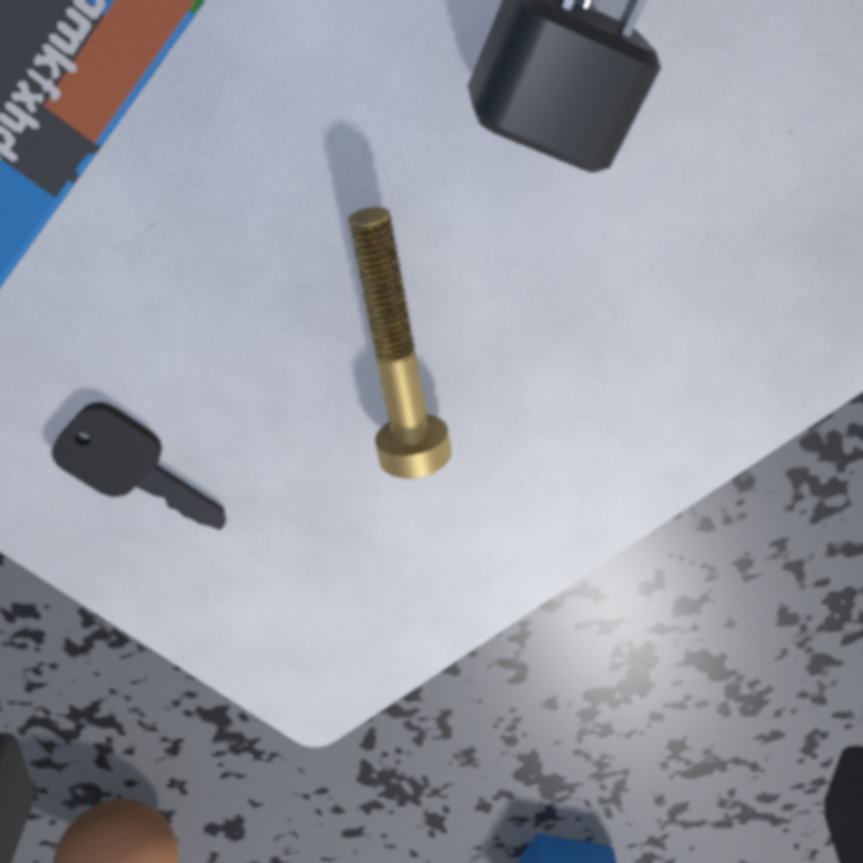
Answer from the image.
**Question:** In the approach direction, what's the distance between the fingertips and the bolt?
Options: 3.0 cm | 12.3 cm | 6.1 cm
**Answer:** 12.3 cm

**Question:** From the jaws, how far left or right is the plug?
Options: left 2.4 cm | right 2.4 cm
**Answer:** right 2.4 cm

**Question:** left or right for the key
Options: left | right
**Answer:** left

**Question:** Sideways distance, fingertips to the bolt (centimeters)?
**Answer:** left 0.7 cm

